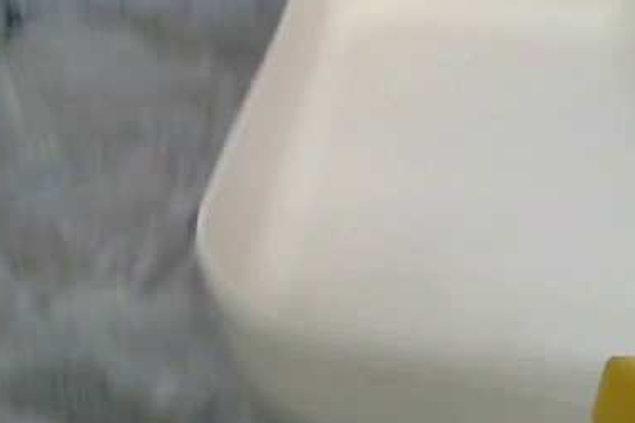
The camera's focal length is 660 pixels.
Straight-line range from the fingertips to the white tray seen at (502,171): 0.290 metres.
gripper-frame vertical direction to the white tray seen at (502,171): Down.
